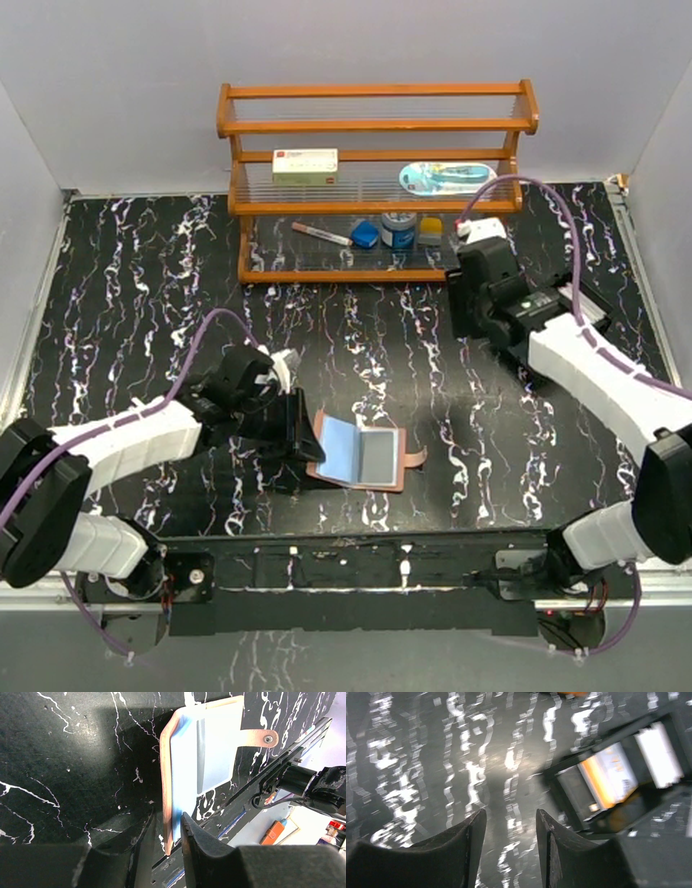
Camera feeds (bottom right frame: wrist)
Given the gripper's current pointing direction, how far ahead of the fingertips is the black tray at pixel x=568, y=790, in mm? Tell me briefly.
About 82 millimeters.

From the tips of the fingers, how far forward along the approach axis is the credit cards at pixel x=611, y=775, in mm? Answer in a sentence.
It's 112 millimeters.

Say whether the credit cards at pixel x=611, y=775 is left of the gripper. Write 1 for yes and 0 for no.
0

